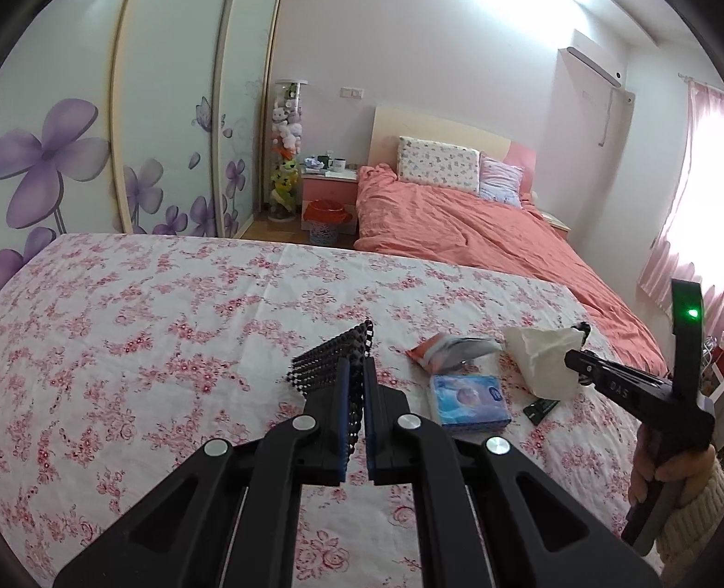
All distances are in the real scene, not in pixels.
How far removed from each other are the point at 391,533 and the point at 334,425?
153 millimetres

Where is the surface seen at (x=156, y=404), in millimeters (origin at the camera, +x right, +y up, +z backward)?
(-181, -98, -190)

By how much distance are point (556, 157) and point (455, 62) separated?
1352mm

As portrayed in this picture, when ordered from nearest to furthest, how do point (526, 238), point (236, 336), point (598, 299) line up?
point (236, 336) → point (598, 299) → point (526, 238)

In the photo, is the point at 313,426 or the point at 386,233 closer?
the point at 313,426

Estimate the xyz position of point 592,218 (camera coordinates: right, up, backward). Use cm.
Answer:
(267.2, 87.7, -241.0)

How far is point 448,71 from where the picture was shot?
5.730 ft

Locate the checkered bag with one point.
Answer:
(328, 365)

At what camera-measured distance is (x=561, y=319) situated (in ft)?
1.29

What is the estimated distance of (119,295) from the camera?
0.931 feet

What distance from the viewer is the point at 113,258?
34.8 cm

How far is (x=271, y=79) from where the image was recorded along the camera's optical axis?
5.766 feet

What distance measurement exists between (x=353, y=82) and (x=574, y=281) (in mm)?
2099

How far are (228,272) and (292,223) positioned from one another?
2.02 m

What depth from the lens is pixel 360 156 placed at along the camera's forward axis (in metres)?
2.20

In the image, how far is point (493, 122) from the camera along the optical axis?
6.496 ft

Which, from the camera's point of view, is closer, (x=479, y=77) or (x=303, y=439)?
(x=303, y=439)

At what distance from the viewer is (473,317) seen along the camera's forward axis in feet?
1.19
